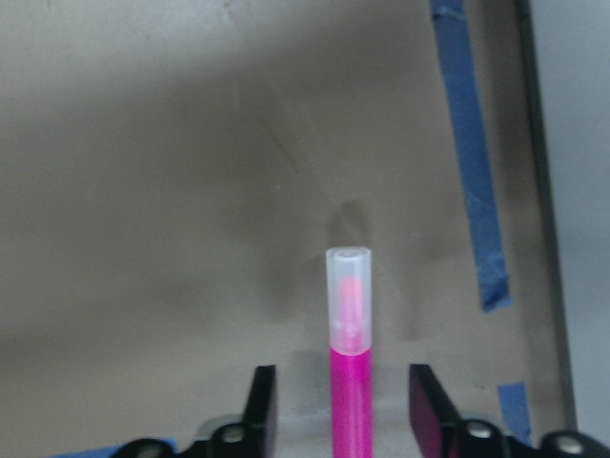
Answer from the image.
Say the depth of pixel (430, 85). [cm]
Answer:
About 14.6 cm.
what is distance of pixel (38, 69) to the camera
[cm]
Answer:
About 15.5 cm.
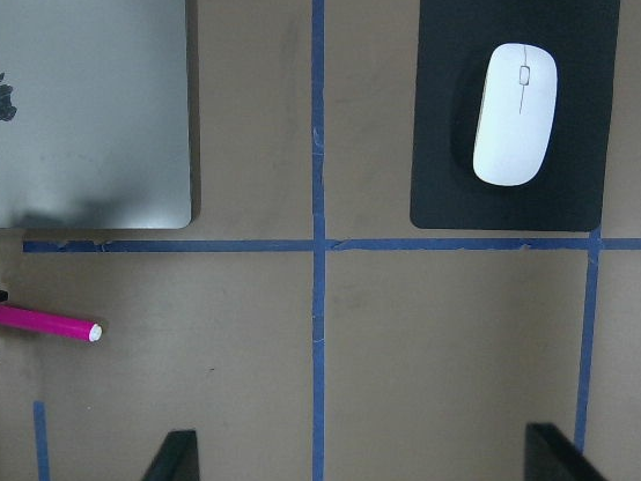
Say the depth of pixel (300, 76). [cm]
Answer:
About 43.7 cm.
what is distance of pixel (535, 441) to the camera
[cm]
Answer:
About 13.9 cm.
